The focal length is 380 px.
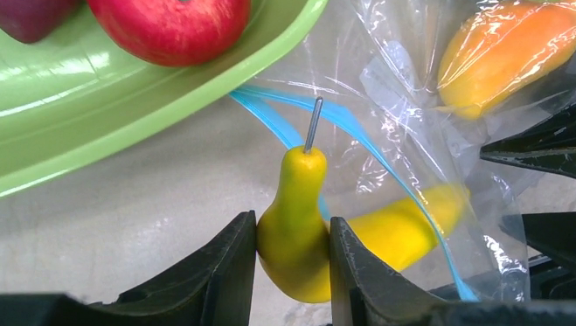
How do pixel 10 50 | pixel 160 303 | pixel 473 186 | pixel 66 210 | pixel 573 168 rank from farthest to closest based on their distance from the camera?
pixel 473 186
pixel 66 210
pixel 10 50
pixel 573 168
pixel 160 303

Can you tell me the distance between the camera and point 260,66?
16.7 cm

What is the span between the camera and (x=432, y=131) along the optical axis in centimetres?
27.2

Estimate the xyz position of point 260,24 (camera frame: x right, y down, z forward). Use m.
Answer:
(-0.014, -0.073, 0.200)

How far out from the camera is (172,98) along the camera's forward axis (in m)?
0.170

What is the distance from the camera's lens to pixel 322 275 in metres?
0.141

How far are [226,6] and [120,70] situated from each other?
0.302 feet

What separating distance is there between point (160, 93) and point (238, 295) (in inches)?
5.63

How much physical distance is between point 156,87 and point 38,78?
0.068 m

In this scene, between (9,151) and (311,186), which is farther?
(9,151)

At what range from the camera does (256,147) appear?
0.255 m

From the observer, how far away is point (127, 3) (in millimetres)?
159

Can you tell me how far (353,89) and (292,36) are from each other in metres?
0.104

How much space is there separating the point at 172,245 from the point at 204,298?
199 mm

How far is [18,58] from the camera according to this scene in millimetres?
216

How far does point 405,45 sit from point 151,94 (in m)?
0.172

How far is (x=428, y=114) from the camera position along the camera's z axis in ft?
0.890

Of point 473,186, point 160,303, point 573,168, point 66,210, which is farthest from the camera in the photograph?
point 473,186

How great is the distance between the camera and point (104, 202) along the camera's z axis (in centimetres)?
24.2

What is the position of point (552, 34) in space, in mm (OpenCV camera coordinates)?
(160, -78, 215)

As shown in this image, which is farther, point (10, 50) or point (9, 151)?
point (10, 50)

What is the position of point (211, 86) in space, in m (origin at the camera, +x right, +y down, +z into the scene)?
(-0.033, -0.033, 0.163)

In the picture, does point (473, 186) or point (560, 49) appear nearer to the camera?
point (560, 49)
